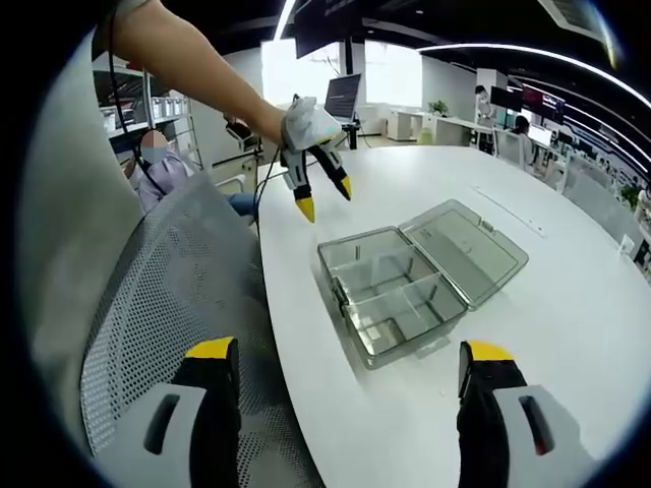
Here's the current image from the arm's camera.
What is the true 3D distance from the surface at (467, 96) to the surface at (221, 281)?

652.2 centimeters.

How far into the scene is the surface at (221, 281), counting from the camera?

24.1 centimeters.

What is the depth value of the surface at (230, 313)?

22.3 centimeters.

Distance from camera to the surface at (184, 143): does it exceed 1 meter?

Yes.

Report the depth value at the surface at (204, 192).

28.3 centimeters.

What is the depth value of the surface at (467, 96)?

393.1 centimeters.

